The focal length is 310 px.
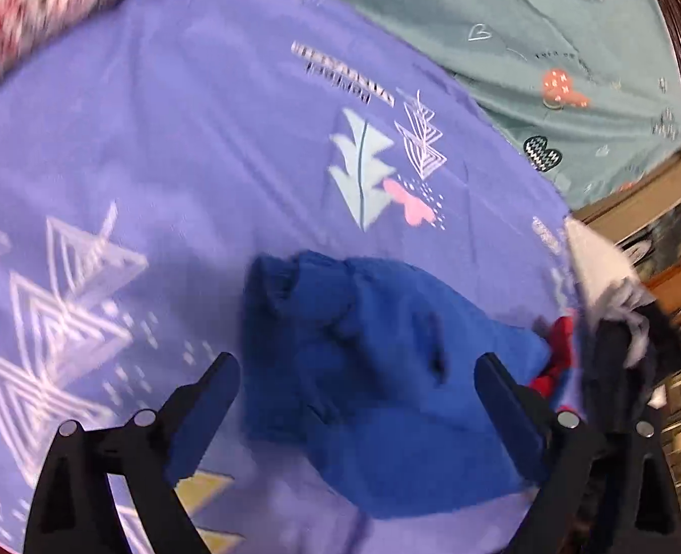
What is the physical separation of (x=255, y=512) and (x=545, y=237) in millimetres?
787

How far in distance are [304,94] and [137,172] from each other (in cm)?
21.5

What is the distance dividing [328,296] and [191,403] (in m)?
0.13

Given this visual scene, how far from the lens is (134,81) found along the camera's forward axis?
0.662 ft

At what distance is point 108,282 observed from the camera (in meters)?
0.16

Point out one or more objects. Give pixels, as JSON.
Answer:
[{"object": "pants", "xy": [381, 352]}]

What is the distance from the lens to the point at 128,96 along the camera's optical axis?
19.6 centimetres

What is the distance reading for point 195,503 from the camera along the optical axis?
0.12 meters

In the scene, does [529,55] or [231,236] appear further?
[529,55]

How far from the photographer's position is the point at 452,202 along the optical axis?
421 millimetres

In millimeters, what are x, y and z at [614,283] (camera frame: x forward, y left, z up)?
(613, -760, -23)

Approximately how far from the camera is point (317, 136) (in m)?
0.31

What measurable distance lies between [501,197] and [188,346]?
0.58 m

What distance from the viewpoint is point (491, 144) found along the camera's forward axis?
1.857 ft

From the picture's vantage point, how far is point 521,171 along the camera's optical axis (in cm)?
62.0

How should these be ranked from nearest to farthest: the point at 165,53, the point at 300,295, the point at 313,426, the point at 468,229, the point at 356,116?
the point at 313,426
the point at 300,295
the point at 165,53
the point at 356,116
the point at 468,229

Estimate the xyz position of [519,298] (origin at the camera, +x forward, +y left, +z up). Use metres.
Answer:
(0.451, -0.294, -0.037)

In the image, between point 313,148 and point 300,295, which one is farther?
point 313,148
